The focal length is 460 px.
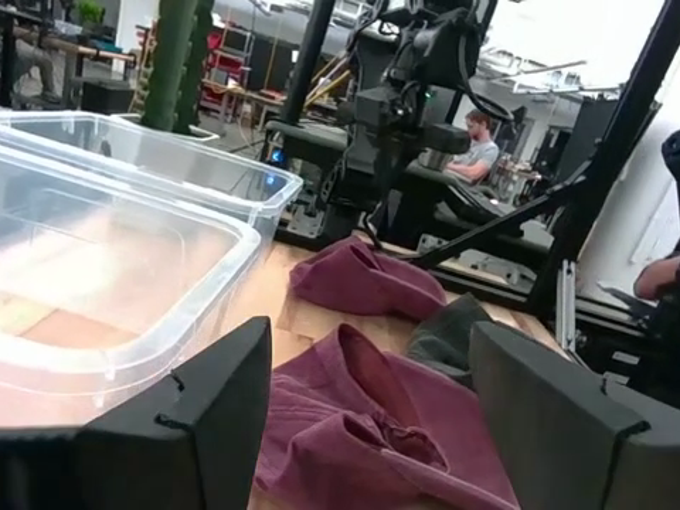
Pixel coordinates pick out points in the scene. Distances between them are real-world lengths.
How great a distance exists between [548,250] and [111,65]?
158.78 inches

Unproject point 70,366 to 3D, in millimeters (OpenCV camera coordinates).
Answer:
(-83, 34, 139)

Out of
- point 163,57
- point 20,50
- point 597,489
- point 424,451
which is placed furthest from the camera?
point 20,50

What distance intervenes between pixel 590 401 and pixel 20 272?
17.19 inches

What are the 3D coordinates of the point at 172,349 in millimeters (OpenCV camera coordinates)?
(-60, 33, 161)

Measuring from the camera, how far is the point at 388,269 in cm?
57.5

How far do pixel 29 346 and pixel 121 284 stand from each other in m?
0.254

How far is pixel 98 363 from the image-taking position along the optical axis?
0.143 meters

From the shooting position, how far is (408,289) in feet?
1.767

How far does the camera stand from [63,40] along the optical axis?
3.632 meters

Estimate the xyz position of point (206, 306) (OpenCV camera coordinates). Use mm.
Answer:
(-56, 22, 193)

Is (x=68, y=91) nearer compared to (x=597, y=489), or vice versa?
(x=597, y=489)

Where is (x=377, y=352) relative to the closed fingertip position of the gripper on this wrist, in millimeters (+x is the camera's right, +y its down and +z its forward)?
(23, 63, 283)

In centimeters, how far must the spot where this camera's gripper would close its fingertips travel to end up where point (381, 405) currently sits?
28.6

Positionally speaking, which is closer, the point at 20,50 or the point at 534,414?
the point at 534,414

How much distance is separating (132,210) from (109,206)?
0.76 inches

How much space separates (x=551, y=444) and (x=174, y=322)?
141 millimetres

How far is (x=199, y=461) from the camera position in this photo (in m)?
0.061

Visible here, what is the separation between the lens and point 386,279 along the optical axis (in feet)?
1.757

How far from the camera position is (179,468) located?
0.055m

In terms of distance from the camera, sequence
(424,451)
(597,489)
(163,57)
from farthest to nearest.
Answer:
(163,57) → (424,451) → (597,489)

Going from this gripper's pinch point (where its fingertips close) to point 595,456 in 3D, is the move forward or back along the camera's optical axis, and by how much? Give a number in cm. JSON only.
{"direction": "back", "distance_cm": 4.5}

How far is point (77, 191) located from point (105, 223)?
0.103 feet

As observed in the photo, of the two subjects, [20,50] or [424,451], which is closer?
[424,451]

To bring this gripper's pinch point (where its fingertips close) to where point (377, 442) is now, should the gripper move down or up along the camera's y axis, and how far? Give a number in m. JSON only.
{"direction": "down", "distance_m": 0.094}

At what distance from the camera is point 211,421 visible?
0.215 ft

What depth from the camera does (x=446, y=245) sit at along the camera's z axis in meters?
0.763
